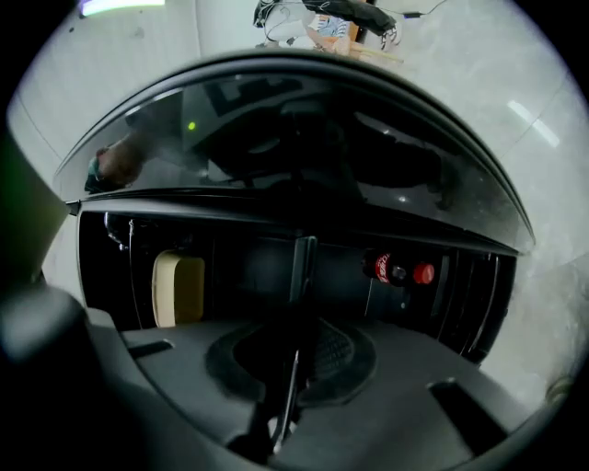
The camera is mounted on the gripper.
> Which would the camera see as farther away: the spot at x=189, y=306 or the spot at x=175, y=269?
The spot at x=189, y=306.
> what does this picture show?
A wrist or gripper camera view into a dark open compartment holding a pale yellow item and a bottle with a red cap.
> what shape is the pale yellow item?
Rectangular with rounded corners
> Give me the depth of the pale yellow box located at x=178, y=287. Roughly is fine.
~21 centimetres.
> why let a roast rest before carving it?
Resting helps the meat hold on to its juices when it's cut.
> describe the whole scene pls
A fisheye view looks past dark gripper parts at an open black compartment with a glossy, reflective panel behind it. A pale yellow item sits on the left side and a dark bottle with a red cap and label lies on the right. Light grey floor surrounds it, with some clutter at the top of the frame.
